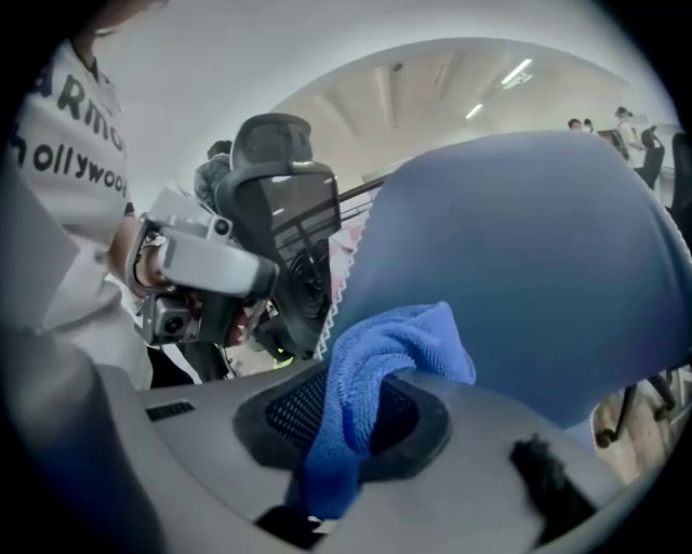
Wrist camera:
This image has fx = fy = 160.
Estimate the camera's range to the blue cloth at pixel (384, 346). 9.4 cm.
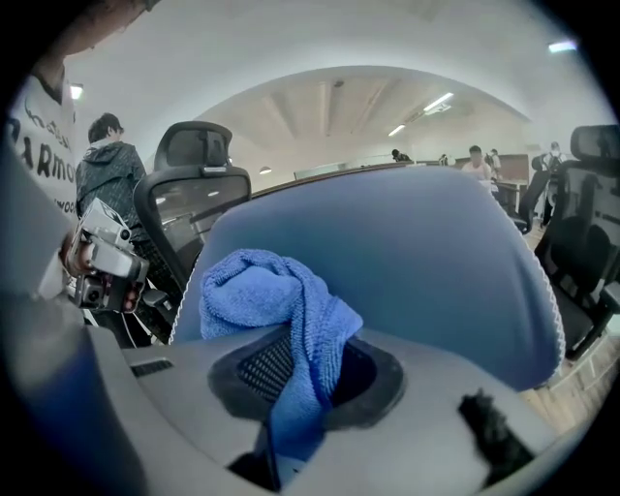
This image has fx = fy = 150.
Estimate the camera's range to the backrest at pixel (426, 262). 8.9 cm.
